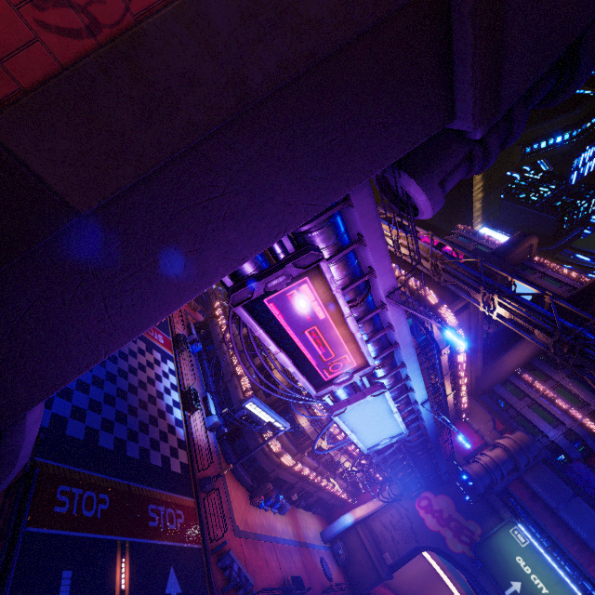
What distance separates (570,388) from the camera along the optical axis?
44000mm

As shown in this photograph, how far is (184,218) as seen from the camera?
18.7 ft

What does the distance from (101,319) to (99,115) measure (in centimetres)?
402

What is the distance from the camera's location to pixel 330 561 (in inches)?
1252

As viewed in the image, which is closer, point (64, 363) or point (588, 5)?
point (64, 363)

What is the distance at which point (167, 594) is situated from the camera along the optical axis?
1370cm

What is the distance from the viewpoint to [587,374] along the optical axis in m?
17.1

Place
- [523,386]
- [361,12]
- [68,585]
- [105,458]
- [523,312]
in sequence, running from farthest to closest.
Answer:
1. [523,386]
2. [523,312]
3. [105,458]
4. [68,585]
5. [361,12]

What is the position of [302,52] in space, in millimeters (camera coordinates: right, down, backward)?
(69, -3316, -4027)

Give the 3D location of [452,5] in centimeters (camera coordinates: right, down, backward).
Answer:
(290, -548, -557)

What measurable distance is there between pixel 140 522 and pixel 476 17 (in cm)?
2188

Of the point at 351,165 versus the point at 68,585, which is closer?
the point at 351,165

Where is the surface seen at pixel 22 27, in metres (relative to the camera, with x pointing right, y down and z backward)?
(-2.91, -2.86, -3.15)

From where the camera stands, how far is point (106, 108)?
11.6 feet

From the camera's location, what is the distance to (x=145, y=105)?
3656 mm

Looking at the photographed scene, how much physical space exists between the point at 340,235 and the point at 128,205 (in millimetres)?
6012

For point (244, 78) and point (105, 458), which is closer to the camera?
point (244, 78)

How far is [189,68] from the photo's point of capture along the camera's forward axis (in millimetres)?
3637

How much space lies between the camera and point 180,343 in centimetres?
3058

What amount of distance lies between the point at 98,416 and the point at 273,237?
16.4 m

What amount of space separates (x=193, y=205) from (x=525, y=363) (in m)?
59.0

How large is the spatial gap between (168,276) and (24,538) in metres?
11.9

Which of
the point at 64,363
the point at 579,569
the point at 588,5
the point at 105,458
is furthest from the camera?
the point at 579,569
